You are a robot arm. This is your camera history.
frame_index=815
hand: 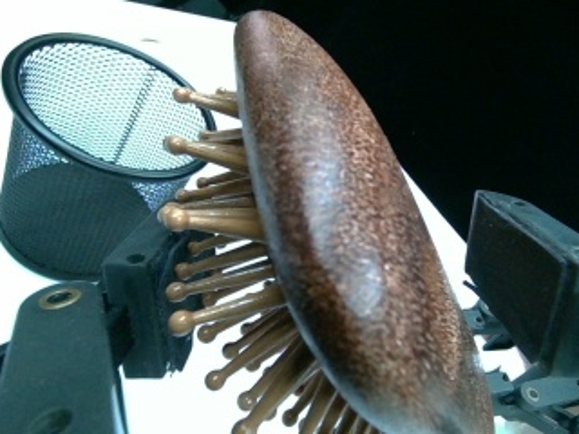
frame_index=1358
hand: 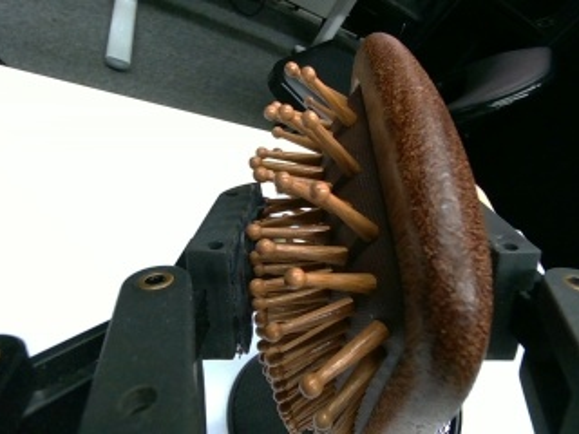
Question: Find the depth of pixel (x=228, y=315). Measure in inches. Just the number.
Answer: 3.3

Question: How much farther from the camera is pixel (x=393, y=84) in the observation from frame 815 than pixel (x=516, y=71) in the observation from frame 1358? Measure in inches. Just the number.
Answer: 19.7

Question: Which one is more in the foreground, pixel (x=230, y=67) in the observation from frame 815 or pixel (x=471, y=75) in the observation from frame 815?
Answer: pixel (x=230, y=67) in the observation from frame 815

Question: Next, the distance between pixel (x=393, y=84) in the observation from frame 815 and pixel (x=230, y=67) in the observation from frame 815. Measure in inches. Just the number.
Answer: 37.0

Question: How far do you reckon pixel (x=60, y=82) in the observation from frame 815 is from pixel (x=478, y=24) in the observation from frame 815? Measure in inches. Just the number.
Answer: 46.4

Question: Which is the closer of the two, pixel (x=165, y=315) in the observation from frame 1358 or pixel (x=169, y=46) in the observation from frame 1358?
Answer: pixel (x=165, y=315) in the observation from frame 1358

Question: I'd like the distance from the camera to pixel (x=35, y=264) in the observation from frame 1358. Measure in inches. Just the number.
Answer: 9.0

